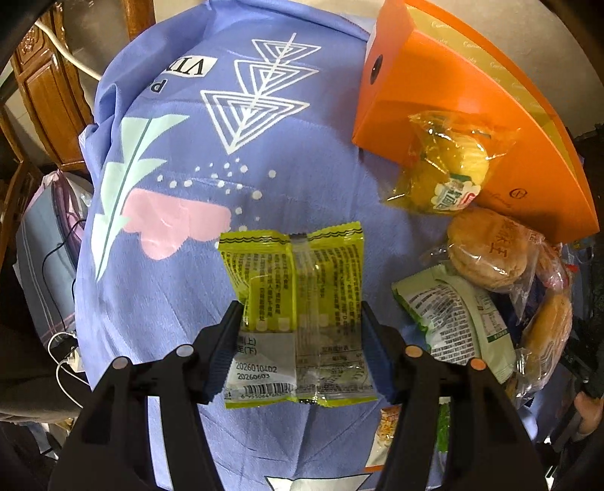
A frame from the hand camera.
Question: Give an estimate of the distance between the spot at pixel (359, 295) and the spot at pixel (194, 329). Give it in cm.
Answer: 10.4

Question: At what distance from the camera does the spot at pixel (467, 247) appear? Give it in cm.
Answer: 13.7

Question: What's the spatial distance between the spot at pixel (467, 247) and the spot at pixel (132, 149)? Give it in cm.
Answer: 29.3

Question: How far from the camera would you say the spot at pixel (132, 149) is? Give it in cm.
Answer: 15.9

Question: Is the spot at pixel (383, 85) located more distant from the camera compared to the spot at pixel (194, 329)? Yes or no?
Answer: No.

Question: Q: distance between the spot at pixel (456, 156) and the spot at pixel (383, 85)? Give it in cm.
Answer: 6.0

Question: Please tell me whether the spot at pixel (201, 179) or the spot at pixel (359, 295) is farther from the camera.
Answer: spot at pixel (201, 179)

